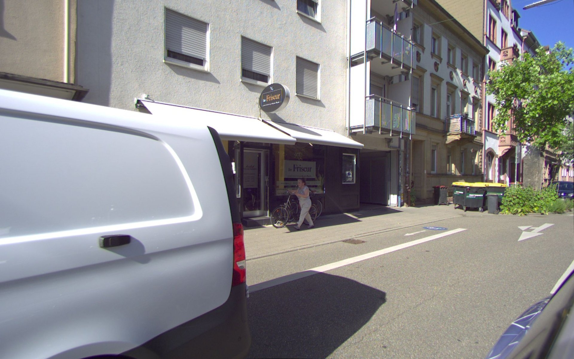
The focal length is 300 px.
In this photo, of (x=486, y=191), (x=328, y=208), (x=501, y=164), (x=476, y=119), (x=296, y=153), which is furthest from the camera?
(x=501, y=164)

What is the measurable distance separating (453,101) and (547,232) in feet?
43.7

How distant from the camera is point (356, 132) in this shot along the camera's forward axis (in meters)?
12.2

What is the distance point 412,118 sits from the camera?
12.9 m

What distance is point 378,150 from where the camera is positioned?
15.9 m

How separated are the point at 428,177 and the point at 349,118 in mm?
7673

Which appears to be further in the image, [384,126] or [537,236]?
[384,126]

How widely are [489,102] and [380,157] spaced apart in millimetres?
14600

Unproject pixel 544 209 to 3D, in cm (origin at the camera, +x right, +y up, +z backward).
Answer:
(1205, -147, -1368)

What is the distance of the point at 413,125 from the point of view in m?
12.9

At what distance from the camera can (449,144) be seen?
749 inches

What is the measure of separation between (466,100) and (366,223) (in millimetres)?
16470

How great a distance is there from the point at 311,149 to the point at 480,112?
17.5 metres

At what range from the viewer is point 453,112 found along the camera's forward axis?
1951cm

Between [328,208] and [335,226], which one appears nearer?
[335,226]

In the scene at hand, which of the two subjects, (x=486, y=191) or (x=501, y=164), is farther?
(x=501, y=164)

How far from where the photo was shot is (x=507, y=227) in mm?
9431

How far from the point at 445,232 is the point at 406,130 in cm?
526

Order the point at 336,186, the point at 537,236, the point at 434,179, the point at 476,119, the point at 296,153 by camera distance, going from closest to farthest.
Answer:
1. the point at 537,236
2. the point at 336,186
3. the point at 296,153
4. the point at 434,179
5. the point at 476,119

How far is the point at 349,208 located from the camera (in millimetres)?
12114

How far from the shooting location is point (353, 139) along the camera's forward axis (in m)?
10.4

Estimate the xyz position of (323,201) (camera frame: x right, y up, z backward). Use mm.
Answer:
(1380, -858, -10286)

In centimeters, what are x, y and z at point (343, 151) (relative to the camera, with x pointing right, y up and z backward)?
(244, 96, -1199)
